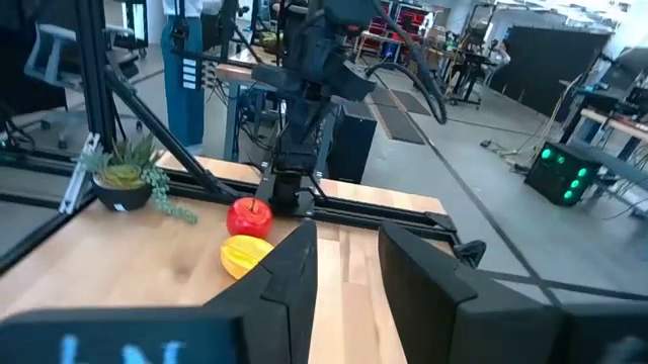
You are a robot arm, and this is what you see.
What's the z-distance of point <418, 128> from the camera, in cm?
443.3
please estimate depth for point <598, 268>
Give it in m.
2.285
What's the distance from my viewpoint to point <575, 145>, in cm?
340.6
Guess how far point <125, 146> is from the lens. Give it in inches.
23.6
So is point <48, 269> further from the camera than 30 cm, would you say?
Yes.
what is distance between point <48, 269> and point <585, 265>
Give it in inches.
114.7
